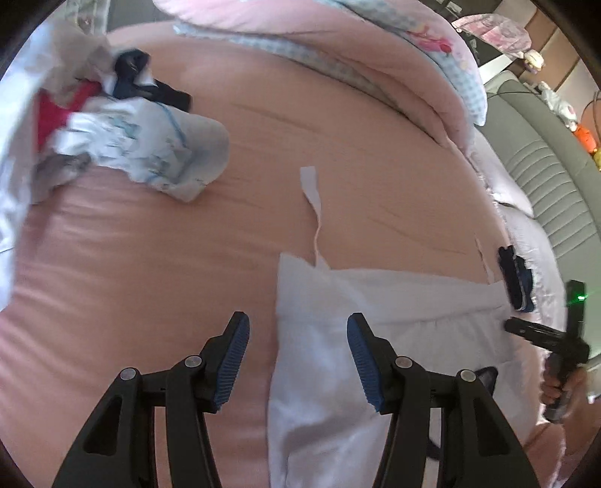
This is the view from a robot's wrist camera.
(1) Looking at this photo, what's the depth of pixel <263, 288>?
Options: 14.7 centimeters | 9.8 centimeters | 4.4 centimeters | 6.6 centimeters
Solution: 14.7 centimeters
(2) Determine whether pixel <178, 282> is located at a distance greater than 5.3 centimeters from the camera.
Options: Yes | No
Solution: Yes
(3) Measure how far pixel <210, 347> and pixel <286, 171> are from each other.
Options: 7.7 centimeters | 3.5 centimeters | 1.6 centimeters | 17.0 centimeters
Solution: 17.0 centimeters
